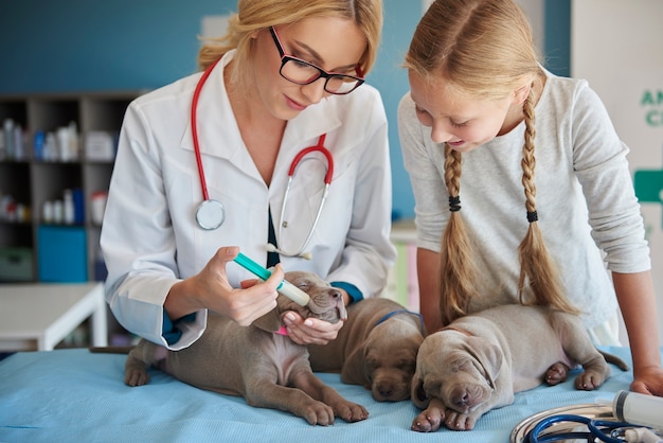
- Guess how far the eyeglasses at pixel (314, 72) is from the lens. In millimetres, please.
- approximately 1434 mm
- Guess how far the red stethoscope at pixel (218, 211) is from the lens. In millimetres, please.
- approximately 1520 mm
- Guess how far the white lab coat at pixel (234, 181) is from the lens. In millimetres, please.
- approximately 1536 mm
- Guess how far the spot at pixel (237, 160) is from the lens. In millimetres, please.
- approximately 1533 mm
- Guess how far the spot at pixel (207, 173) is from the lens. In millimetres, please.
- approximately 1533 mm
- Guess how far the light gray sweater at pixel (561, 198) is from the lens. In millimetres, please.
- approximately 1472 mm
